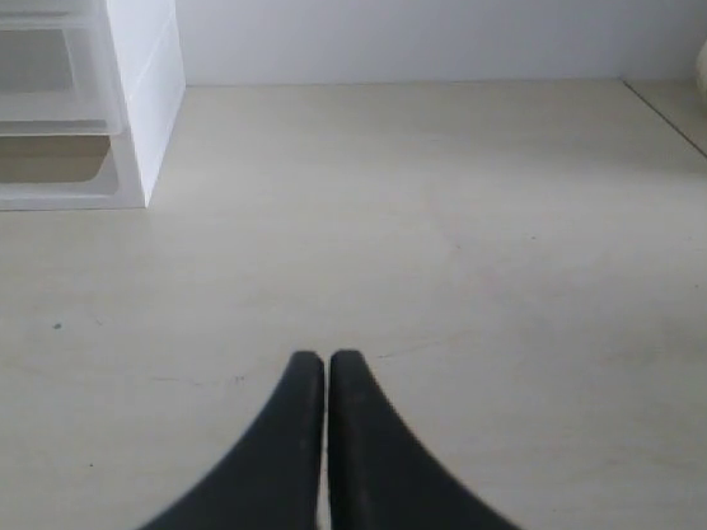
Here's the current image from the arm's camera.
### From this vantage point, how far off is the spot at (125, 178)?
401 millimetres.

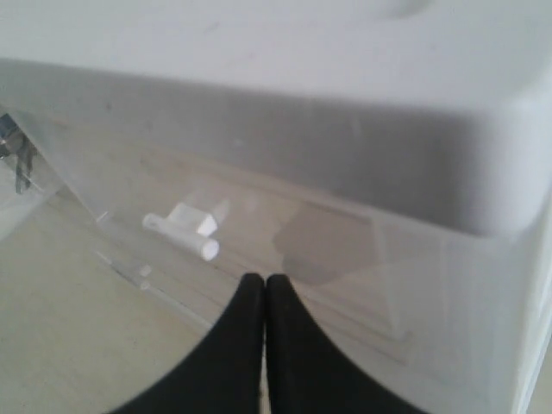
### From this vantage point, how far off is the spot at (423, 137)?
49 millimetres.

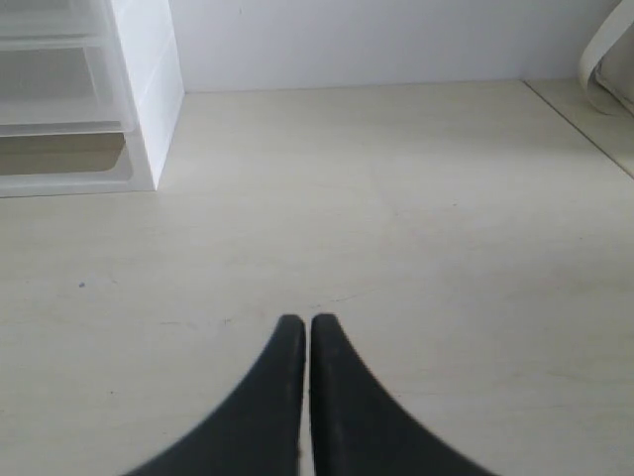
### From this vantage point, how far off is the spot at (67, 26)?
351 millimetres.

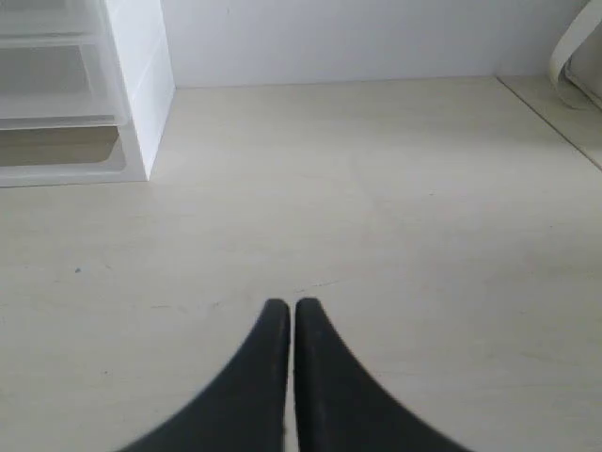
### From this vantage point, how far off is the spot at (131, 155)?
405 millimetres.

